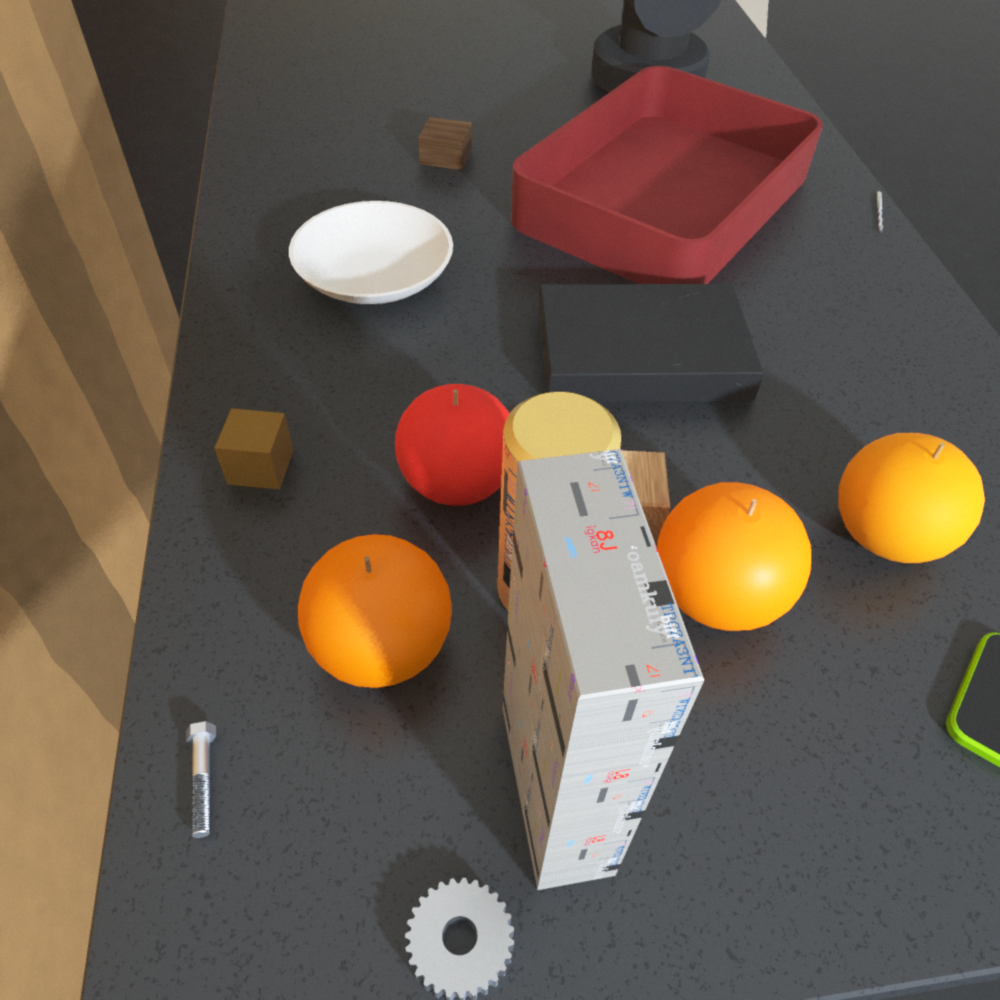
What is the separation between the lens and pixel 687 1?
784 millimetres

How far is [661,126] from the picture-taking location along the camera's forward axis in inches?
32.18

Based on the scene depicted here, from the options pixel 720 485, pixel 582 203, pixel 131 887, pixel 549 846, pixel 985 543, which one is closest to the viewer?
pixel 549 846

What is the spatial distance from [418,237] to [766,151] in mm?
352

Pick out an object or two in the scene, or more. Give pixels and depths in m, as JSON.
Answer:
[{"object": "gear", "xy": [472, 964], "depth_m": 0.350}, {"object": "block", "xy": [445, 143], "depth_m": 0.747}]

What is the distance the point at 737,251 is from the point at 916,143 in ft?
8.230

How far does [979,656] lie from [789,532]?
5.23 inches

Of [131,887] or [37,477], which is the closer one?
[131,887]

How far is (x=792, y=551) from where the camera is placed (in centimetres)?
42.2

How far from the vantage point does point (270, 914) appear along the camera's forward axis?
0.372 meters

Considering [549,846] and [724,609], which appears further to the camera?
[724,609]

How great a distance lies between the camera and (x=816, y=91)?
115.25 inches

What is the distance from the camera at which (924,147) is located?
270.1cm

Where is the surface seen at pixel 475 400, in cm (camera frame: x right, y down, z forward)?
(-1.4, -5.7, 48.3)

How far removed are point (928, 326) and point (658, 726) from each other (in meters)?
0.513

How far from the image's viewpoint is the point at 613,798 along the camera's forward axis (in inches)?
11.83

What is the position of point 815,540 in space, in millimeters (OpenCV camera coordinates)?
(190, 24, 509)

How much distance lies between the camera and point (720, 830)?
15.72 inches
